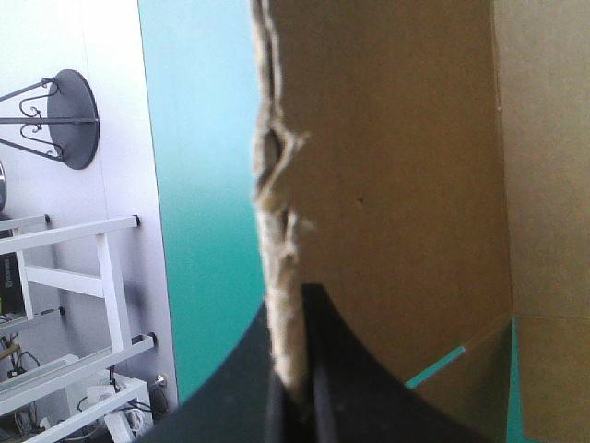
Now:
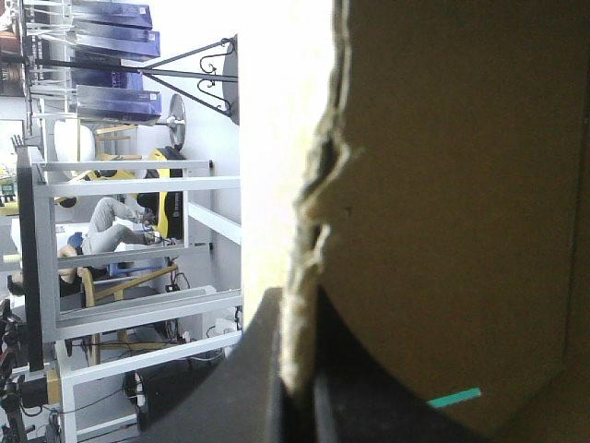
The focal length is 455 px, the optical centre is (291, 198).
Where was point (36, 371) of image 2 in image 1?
out of view
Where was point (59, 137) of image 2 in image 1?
out of view
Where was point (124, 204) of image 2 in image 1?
out of view
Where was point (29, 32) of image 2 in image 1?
out of view
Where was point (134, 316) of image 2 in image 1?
out of view
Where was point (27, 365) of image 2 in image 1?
out of view
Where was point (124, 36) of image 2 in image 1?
out of view
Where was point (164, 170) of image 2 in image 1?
out of view
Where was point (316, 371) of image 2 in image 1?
on the gripper
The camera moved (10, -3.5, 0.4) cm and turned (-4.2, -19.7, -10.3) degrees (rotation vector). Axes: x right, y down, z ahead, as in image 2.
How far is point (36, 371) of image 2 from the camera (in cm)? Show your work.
In image 1: out of view, so can't triangulate
Depth ≈ 169.5 cm
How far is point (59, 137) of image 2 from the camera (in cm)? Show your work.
In image 1: out of view, so can't triangulate
Depth ≈ 274.8 cm
